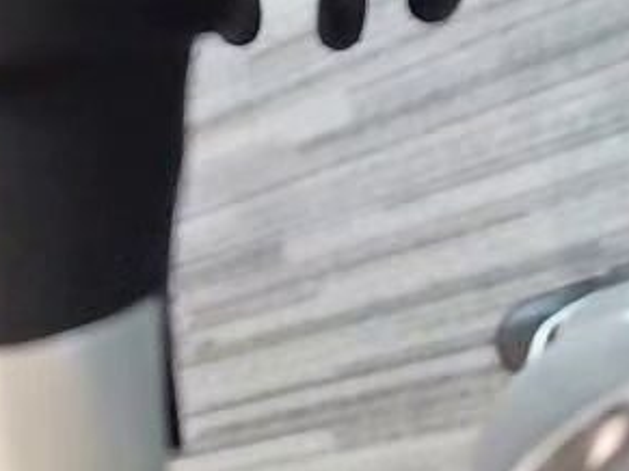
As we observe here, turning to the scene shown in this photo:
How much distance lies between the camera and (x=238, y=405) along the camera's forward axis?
0.61 m

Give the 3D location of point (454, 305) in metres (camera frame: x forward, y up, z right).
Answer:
(0.566, -0.057, 0.115)

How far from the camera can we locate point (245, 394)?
1.990 feet

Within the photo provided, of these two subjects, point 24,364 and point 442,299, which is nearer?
point 24,364

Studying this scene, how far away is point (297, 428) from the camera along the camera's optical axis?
0.59 metres

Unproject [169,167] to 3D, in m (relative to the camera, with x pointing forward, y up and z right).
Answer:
(0.057, 0.006, -0.013)

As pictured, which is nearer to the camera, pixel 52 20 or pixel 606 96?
pixel 52 20

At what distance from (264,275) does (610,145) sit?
1.027 feet

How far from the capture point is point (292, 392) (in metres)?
0.59

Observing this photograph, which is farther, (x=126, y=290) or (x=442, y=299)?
(x=442, y=299)

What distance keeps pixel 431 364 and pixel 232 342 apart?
0.588 feet

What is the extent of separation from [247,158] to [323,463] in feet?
0.93

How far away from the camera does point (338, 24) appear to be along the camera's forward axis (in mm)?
218

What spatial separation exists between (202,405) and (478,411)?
0.25 m

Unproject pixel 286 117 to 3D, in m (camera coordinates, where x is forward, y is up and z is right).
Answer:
(0.615, 0.113, -0.027)

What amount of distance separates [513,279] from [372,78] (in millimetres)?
217

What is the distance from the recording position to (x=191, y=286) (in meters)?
0.63

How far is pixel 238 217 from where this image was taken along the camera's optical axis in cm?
61.8

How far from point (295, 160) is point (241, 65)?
115mm

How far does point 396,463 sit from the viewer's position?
0.57 meters

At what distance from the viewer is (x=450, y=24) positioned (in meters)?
0.60
